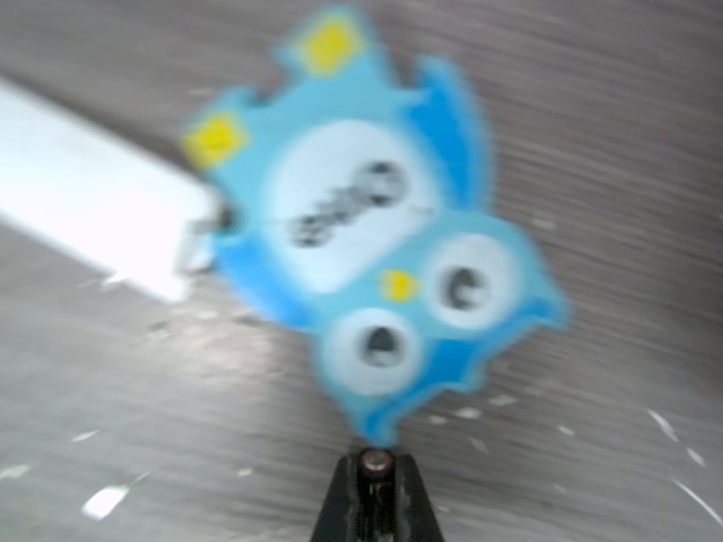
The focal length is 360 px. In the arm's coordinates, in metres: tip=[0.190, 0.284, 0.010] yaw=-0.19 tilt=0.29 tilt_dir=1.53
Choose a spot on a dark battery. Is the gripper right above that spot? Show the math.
Dark battery: pixel (377, 492)
Going straight down, the gripper lands at: (370, 474)
Offset right in the picture ≈ 0.002 m
Offset up in the picture ≈ 0.001 m
Picture right, in the arm's axes = (cos(yaw), sin(yaw)) = (cos(-0.19), sin(-0.19)) = (0.982, -0.189)
Picture up, in the arm's axes = (-sin(yaw), cos(yaw)) = (0.189, 0.982)
Move = offset right × picture right + offset up × picture up = 0.002 × (0.982, -0.189) + 0.001 × (0.189, 0.982) = (0.002, 0.001) m
Goal = tip + move = (0.190, 0.284) + (0.002, 0.001) = (0.192, 0.285) m
Distance to move = √(0.002² + 0.001²) = 0.002 m
Lined up (within 0.02 m)? 0.002 < 0.02, so yes
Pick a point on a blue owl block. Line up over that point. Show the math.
Blue owl block: pixel (373, 231)
Going straight down, the gripper lands at: (370, 474)
Offset right in the picture ≈ 0.001 m
Offset up in the picture ≈ 0.060 m
Picture right, in the arm's axes = (cos(yaw), sin(yaw)) = (cos(-0.19), sin(-0.19)) = (0.982, -0.189)
Picture up, in the arm's axes = (-sin(yaw), cos(yaw)) = (0.189, 0.982)
Move = offset right × picture right + offset up × picture up = 0.001 × (0.982, -0.189) + 0.060 × (0.189, 0.982) = (0.012, 0.059) m
Goal = tip + move = (0.190, 0.284) + (0.012, 0.059) = (0.202, 0.343) m
Distance to move = √(0.012² + 0.059²) = 0.060 m
Lined up already (within 0.02 m)? 0.060 ≥ 0.02, so no
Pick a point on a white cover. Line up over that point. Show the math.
White cover: pixel (63, 186)
Going straight down, the gripper lands at: (370, 474)
Offset right in the picture ≈ -0.067 m
Offset up in the picture ≈ 0.069 m
Picture right, in the arm's axes = (cos(yaw), sin(yaw)) = (cos(-0.19), sin(-0.19)) = (0.982, -0.189)
Picture up, in the arm's axes = (-sin(yaw), cos(yaw)) = (0.189, 0.982)
Move = offset right × picture right + offset up × picture up = -0.067 × (0.982, -0.189) + 0.069 × (0.189, 0.982) = (-0.053, 0.080) m
Goal = tip + move = (0.190, 0.284) + (-0.053, 0.080) = (0.137, 0.364) m
Distance to move = √((-0.053)² + 0.080²) = 0.096 m
Lined up already (within 0.02 m)? 0.096 ≥ 0.02, so no
